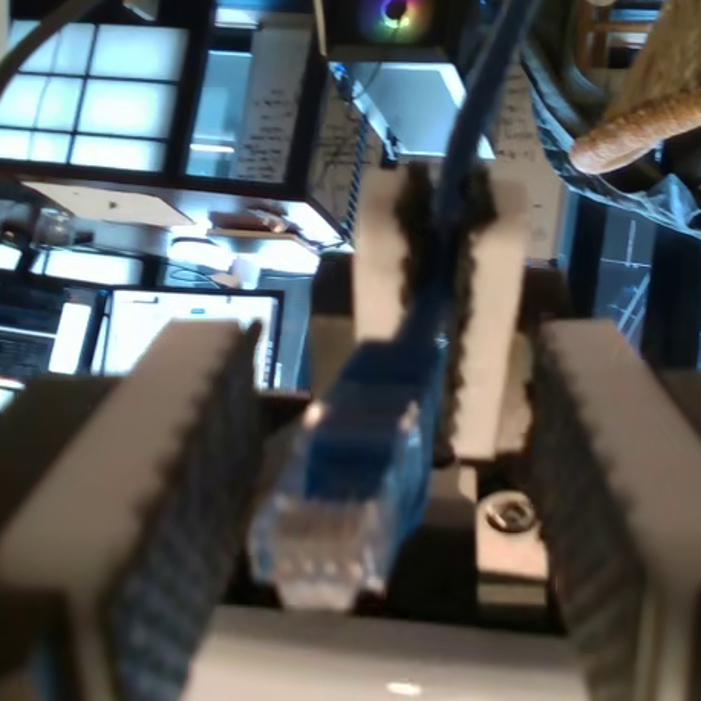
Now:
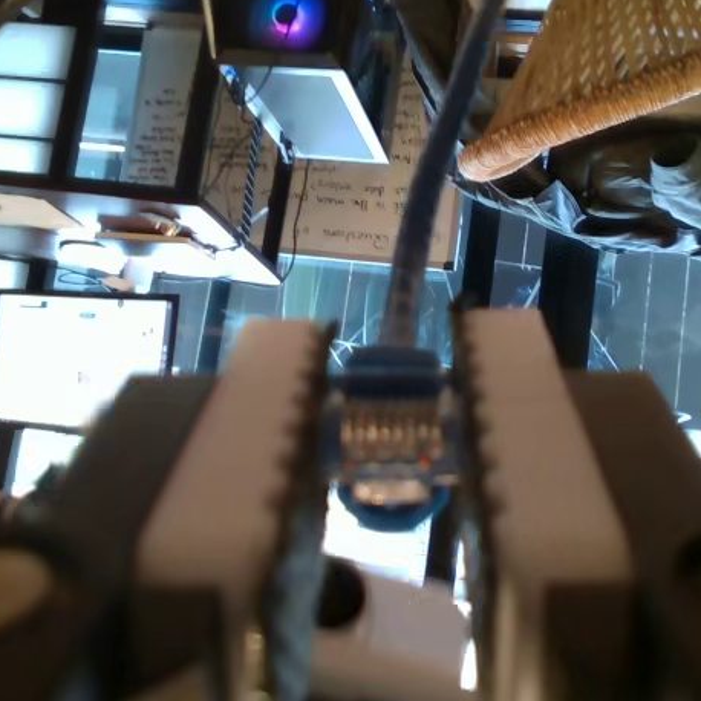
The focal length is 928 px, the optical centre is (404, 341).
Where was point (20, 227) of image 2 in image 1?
[135, 224]
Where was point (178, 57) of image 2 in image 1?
[287, 57]
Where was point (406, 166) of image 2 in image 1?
[510, 162]
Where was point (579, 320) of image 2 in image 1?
[689, 320]
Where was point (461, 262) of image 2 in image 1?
[565, 260]
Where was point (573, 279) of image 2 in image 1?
[684, 277]
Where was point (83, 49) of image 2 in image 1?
[195, 51]
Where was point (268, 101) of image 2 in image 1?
[376, 98]
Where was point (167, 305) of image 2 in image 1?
[273, 301]
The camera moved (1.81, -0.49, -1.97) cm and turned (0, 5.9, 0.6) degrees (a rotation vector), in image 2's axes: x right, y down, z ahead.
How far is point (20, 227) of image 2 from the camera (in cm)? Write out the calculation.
Same point in image 1: (135, 224)
Lens distortion: small
Corrected for the turn = (135, 224) rotated by (0, -5.9, -0.6) degrees = (27, 223)
Shift in x = 27 − 20 = 7 px, too small to triangulate
Depth ≈ 195.2 cm
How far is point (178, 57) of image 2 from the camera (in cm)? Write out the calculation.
Same point in image 1: (287, 57)
Lens distortion: small
Corrected for the turn = (287, 57) rotated by (0, -5.9, -0.6) degrees = (185, 53)
Shift in x = 185 − 178 = 7 px, too small to triangulate
Depth ≈ 250.1 cm
